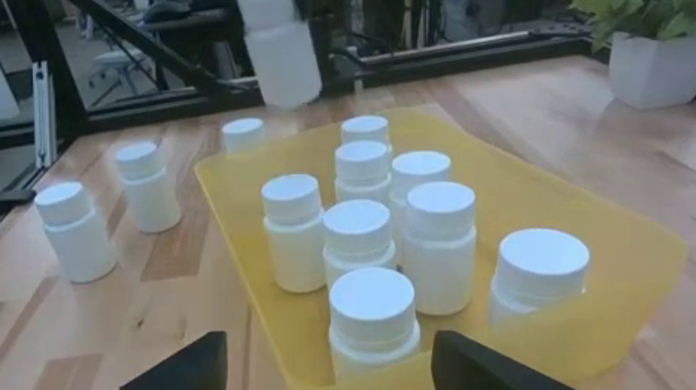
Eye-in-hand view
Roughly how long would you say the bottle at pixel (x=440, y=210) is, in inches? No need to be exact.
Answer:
About 3 in.
